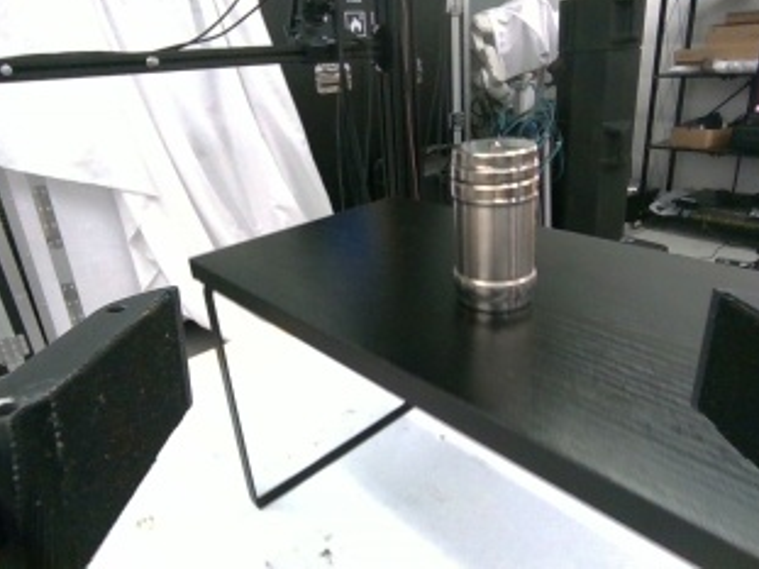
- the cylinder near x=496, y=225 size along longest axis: 85 millimetres.
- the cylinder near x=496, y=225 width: 38 millimetres.
